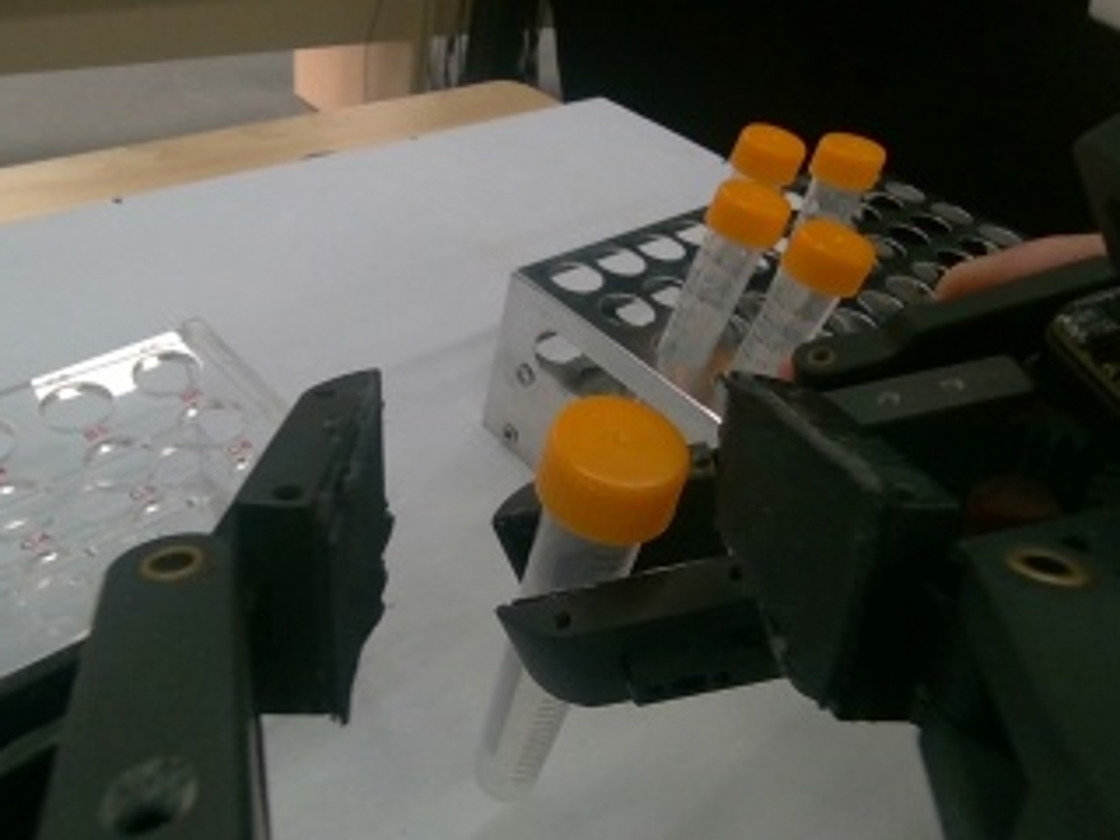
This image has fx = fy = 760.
Along the camera's viewing axis, the orange cap near column 614, row 463 is 10.7 cm out.
Edge to edge, the orange cap near column 614, row 463 spans 2.0 cm.
